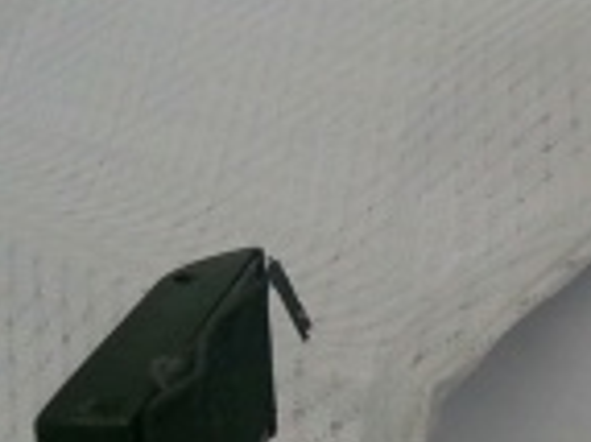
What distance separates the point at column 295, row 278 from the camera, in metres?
0.189 m
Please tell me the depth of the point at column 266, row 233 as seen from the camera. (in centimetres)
19.9 cm
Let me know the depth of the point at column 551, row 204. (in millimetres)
179 mm
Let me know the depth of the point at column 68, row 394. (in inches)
3.0 in
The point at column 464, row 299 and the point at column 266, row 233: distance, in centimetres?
4.8 cm
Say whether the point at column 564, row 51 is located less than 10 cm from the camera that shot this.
no
